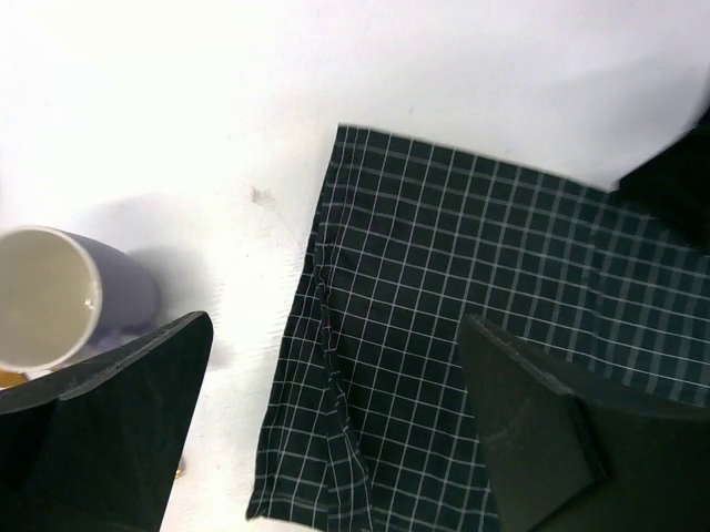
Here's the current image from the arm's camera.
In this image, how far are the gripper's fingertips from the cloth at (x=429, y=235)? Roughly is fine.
about 203mm
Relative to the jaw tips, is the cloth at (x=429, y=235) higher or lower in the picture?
higher
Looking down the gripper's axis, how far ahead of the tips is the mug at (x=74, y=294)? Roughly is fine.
about 94mm
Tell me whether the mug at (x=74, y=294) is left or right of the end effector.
left
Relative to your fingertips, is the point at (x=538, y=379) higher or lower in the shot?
lower
